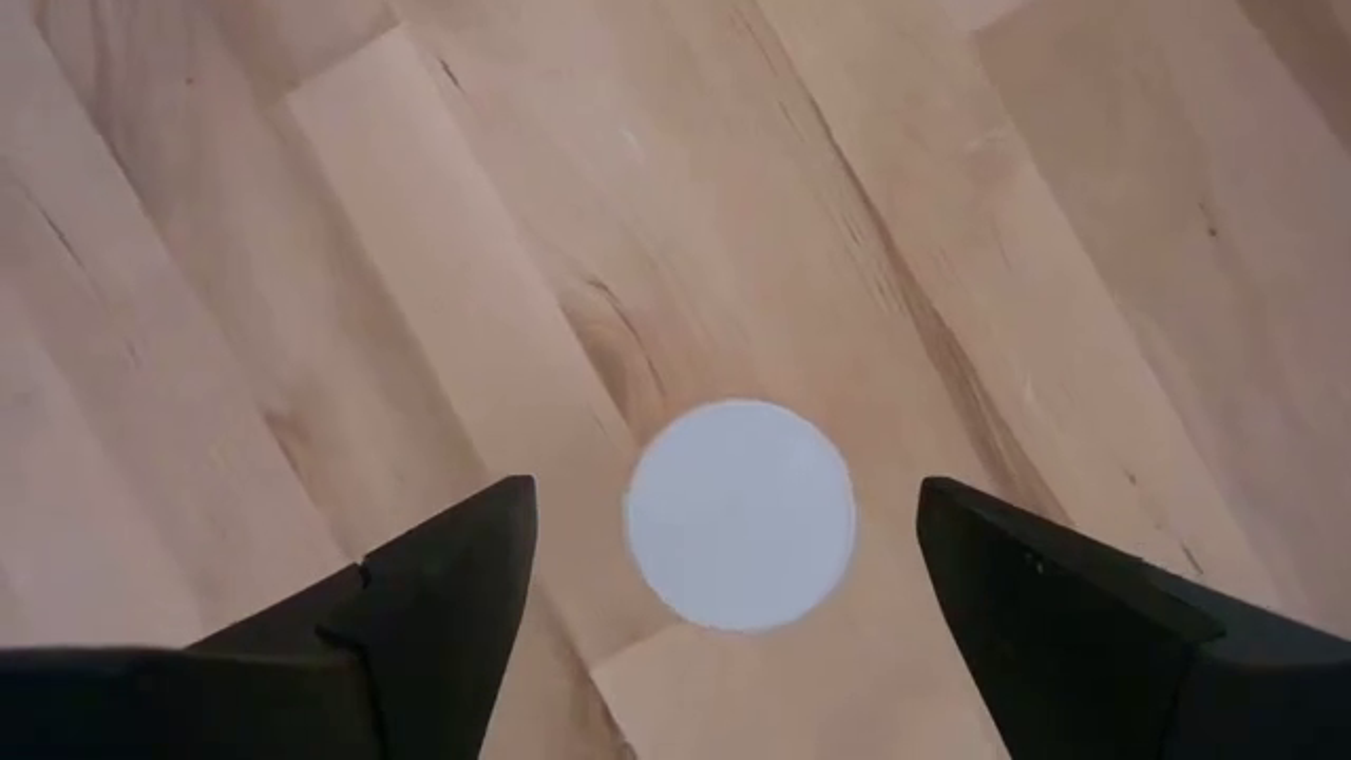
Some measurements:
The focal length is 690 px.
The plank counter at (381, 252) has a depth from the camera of 19.9 cm.
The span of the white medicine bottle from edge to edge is 4.5 cm.
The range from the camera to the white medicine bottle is 13.2 cm.
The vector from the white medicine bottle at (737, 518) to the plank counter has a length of 13.4 cm.
